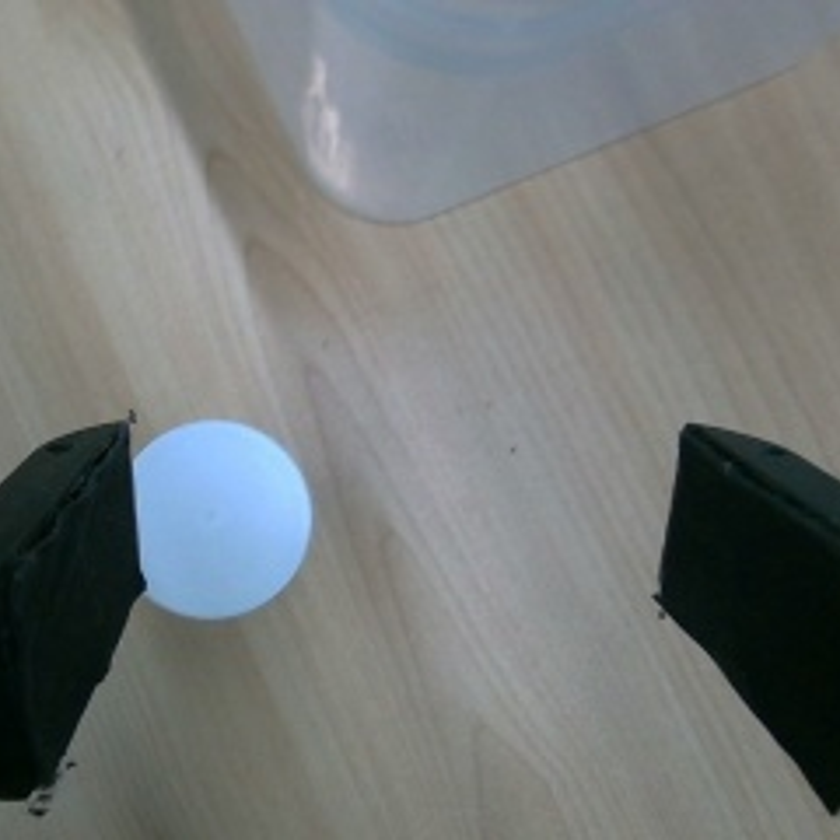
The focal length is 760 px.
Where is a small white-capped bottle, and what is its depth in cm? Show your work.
Pixel: (222, 519)
Edge pixels: (224, 421), (224, 617)
Size in pixels = 617 - 421 = 196 px
Actual size: about 3.9 cm
Distance = focal length * actual size / size in pixels = 760 * 3.9 / 196 = 15.1 cm
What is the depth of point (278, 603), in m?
0.204
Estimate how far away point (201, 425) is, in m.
0.156
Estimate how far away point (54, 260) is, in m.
0.209
